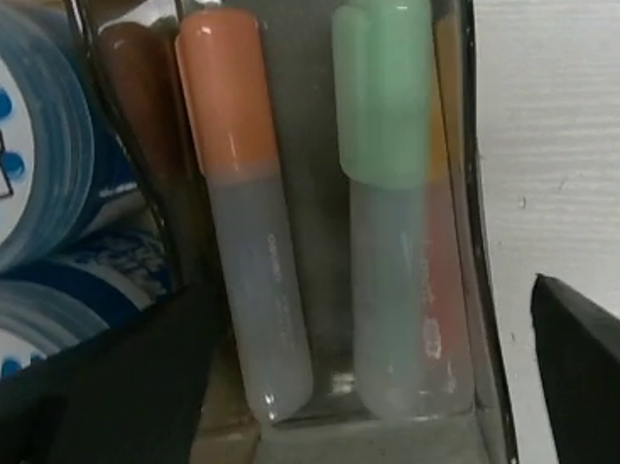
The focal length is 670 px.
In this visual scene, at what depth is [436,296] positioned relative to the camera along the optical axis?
191mm

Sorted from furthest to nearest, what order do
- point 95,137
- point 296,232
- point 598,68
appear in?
1. point 296,232
2. point 598,68
3. point 95,137

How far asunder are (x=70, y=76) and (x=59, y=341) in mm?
57

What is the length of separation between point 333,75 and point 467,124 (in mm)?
63

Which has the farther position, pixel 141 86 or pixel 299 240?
pixel 299 240

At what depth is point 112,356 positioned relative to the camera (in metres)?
0.103

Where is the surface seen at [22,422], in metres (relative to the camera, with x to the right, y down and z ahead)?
(-0.032, 0.021, 0.080)

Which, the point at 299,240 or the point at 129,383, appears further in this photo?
the point at 299,240

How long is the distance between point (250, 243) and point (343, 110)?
1.75 inches

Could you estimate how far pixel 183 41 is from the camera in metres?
0.175

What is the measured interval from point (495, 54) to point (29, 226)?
0.130m

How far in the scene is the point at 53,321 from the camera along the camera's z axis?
156 millimetres

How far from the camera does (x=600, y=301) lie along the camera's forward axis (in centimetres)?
20.0

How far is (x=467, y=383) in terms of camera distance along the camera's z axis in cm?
19.5

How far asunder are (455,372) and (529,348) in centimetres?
3.0

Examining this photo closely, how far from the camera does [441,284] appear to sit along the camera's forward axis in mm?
189

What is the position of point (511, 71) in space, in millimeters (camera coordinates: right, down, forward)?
(59, -47, 189)

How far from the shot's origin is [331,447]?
0.689ft

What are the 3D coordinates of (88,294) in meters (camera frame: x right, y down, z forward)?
(-0.053, 0.015, 0.169)

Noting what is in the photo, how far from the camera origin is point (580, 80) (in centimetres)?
18.6

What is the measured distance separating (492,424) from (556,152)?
8.2cm

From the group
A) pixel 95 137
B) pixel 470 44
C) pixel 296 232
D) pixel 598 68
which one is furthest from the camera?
pixel 296 232

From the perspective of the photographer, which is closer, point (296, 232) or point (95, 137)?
point (95, 137)
